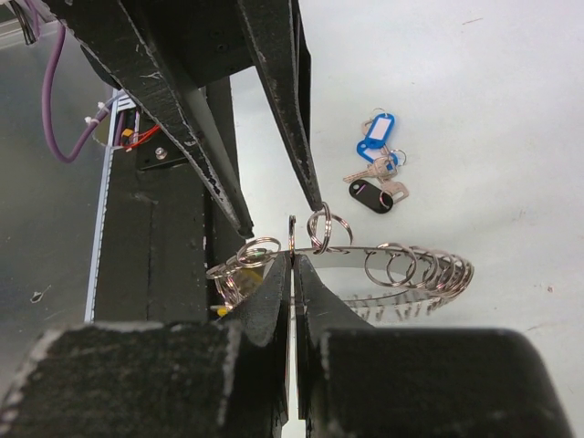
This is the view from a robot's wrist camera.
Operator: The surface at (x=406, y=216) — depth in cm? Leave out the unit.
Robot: 33.9
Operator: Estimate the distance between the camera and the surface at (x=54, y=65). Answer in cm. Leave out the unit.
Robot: 35.3
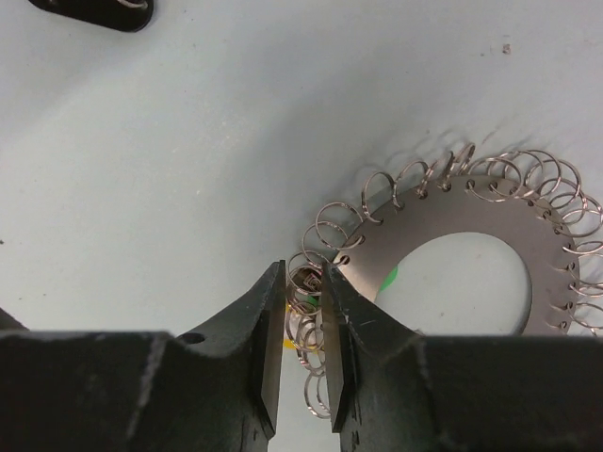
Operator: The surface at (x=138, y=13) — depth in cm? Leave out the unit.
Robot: 13.6
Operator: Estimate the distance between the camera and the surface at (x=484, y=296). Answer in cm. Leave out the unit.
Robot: 18.9
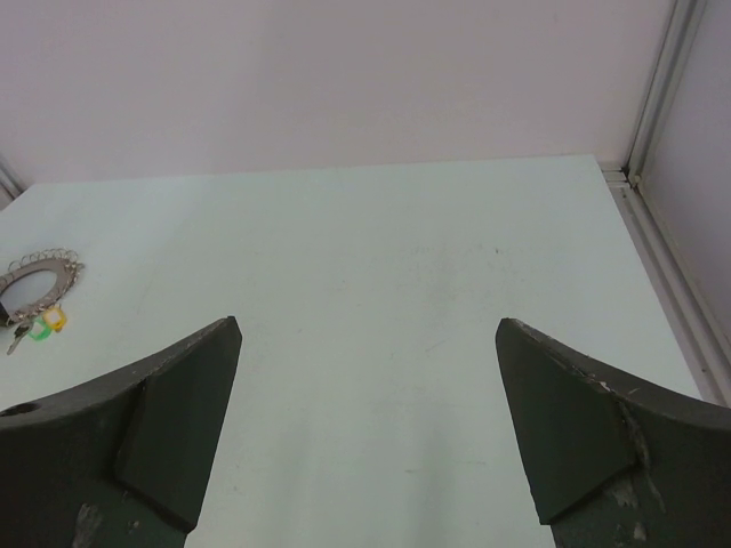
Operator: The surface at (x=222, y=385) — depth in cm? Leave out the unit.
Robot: 13.3
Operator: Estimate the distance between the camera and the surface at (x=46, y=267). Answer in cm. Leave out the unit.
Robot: 68.6
